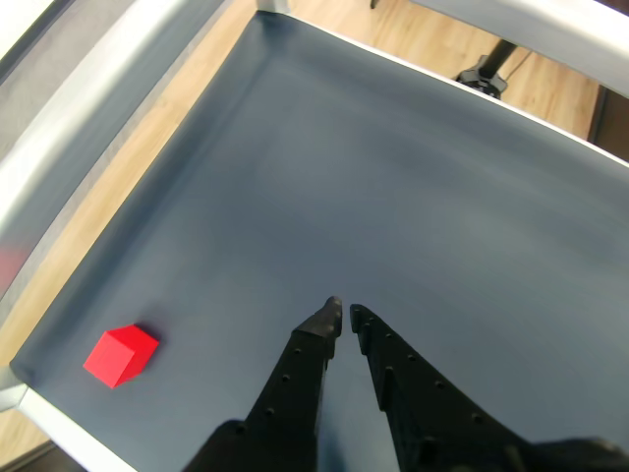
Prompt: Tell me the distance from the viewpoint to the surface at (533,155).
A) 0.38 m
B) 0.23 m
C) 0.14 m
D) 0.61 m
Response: B

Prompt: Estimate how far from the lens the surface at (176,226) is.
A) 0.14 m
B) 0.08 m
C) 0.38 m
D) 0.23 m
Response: D

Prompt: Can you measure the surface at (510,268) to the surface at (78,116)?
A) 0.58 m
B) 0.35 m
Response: B

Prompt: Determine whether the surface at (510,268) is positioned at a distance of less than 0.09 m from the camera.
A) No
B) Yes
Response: A

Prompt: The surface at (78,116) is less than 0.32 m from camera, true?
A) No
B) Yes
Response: B

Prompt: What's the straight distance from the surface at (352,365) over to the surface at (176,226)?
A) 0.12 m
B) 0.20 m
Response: B

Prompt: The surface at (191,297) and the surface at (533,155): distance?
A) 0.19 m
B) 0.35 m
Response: B

